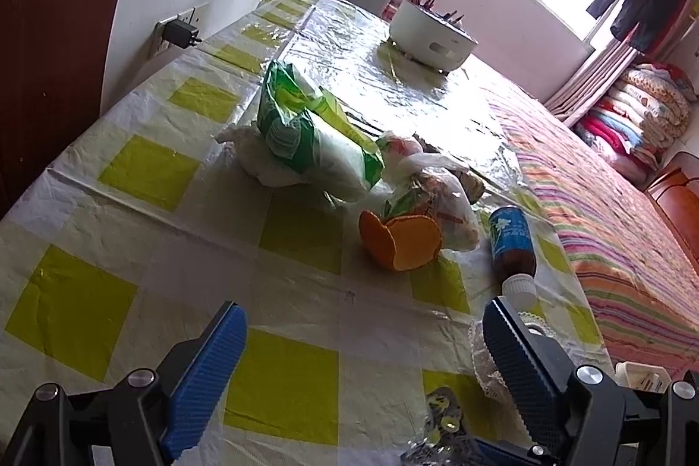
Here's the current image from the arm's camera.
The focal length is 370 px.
Operator: Which direction, left or right, in the image should the brown bottle located at (511, 242) be carried to place it onto the green-white wrapper located at (305, 134)?
Robot: left
Operator: Which way should the wrist shift in the image, left or right, to go from hovering above the green-white wrapper located at (305, 134) to hovering above the brown bottle located at (511, 242)?
Robot: right
